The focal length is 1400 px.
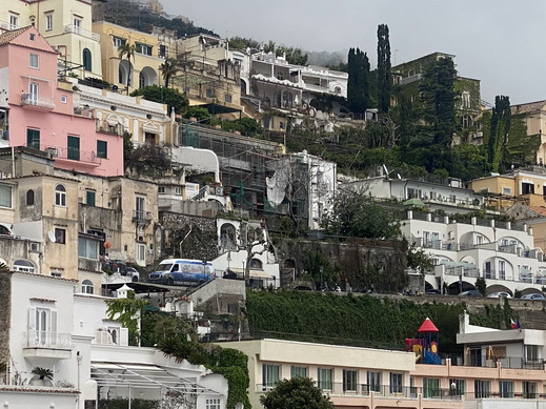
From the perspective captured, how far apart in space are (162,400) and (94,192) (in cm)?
2420

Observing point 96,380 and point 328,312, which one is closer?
point 96,380

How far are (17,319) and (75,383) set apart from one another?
3.47 meters

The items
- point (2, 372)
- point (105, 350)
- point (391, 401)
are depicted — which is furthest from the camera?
point (391, 401)

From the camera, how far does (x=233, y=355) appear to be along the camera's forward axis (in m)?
58.8

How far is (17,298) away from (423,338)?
114 ft

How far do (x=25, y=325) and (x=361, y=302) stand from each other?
33.1 metres

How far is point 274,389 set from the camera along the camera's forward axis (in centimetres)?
5730

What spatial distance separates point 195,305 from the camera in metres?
66.2

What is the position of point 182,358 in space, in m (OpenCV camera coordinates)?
(-3.60, 6.12, 55.77)

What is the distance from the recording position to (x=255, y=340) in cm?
5969

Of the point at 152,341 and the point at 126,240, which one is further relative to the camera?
the point at 126,240

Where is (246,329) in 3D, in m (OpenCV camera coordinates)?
(-1.27, 6.05, 67.50)

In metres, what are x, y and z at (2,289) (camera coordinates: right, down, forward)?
(-8.66, 2.75, 45.43)

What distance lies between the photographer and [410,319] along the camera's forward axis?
3061 inches

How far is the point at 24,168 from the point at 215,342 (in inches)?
619

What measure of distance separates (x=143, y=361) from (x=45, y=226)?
1164 cm

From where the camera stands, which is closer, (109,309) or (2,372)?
(2,372)

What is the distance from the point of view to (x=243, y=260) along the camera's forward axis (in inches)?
2945

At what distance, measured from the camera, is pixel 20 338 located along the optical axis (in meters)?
45.3

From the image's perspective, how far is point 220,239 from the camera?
7859 cm

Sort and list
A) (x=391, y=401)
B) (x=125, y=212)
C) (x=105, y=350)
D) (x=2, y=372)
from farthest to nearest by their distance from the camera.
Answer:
(x=125, y=212)
(x=391, y=401)
(x=105, y=350)
(x=2, y=372)

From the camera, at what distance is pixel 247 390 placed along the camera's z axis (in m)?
58.3
